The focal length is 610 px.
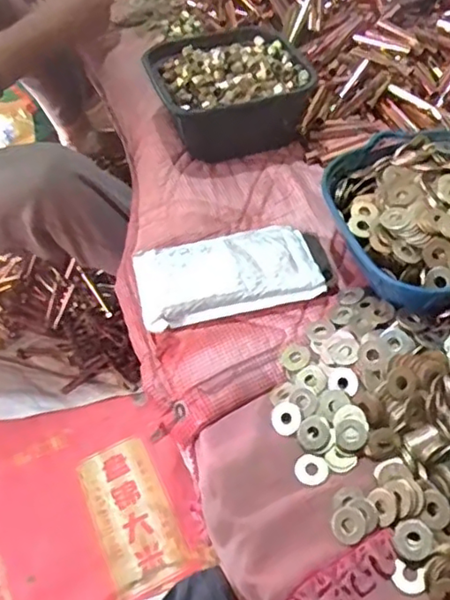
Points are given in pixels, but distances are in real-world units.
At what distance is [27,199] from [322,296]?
401mm

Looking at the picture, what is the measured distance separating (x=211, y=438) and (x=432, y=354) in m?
0.19

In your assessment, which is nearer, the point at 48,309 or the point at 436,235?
the point at 436,235

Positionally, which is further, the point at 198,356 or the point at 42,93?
the point at 42,93

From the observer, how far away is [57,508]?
93.9cm

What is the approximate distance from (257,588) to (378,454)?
5.13 inches

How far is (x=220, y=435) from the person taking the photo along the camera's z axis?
1.622ft

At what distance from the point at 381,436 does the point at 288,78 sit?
39.9 cm

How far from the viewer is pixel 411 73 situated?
72.4 centimetres

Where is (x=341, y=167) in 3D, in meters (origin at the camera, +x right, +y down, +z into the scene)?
(0.111, -0.127, 0.573)

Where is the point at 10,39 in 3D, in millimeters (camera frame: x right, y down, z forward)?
(-267, -325, 756)

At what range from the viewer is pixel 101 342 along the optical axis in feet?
3.66

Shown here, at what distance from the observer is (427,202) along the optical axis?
1.697 feet

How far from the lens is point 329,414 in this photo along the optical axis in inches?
19.21

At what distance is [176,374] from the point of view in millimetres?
521

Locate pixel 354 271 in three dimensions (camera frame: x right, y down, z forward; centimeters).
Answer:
(12.3, -2.7, 57.5)

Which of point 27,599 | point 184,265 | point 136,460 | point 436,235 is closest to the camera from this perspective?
point 436,235

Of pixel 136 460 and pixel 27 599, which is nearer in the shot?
pixel 27 599

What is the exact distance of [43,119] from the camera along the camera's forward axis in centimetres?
138.8

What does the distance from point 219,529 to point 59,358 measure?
0.69 meters

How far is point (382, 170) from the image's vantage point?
564mm

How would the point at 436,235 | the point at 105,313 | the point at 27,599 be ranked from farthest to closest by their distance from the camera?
the point at 105,313, the point at 27,599, the point at 436,235

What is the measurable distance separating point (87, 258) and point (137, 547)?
0.42m
